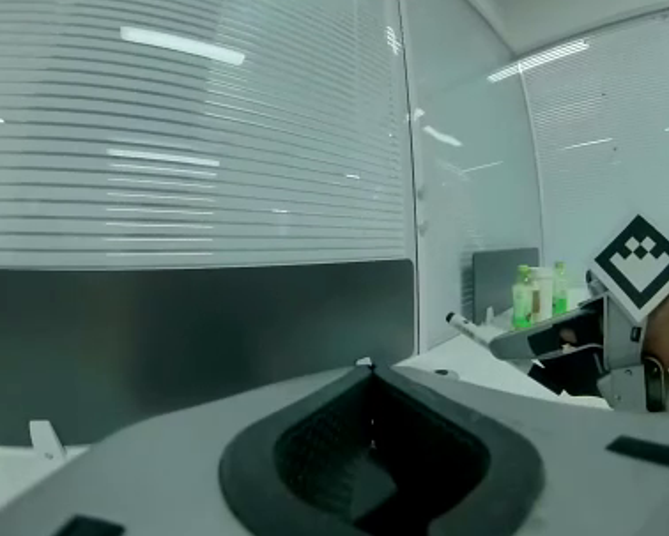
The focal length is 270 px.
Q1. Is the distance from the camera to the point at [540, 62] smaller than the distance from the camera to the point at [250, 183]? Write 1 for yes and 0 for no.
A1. 0

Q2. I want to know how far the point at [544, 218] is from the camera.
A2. 1.348 m

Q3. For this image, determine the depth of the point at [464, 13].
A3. 0.870 m

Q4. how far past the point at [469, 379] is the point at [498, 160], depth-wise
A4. 0.463 m

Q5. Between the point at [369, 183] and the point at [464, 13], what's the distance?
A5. 1.231 m

